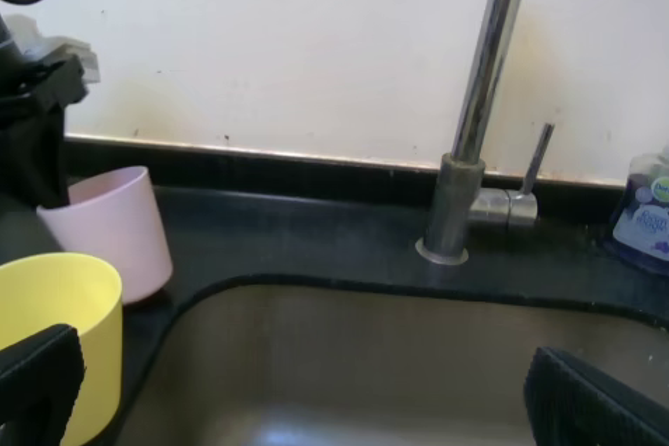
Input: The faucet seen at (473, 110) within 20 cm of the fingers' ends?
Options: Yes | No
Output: No
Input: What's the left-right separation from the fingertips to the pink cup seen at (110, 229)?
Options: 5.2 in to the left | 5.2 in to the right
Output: 5.2 in to the left
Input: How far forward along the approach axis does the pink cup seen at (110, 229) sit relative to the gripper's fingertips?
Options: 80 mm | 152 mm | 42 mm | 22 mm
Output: 152 mm
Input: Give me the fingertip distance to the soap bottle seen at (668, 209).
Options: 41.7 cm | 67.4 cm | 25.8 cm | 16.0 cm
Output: 41.7 cm
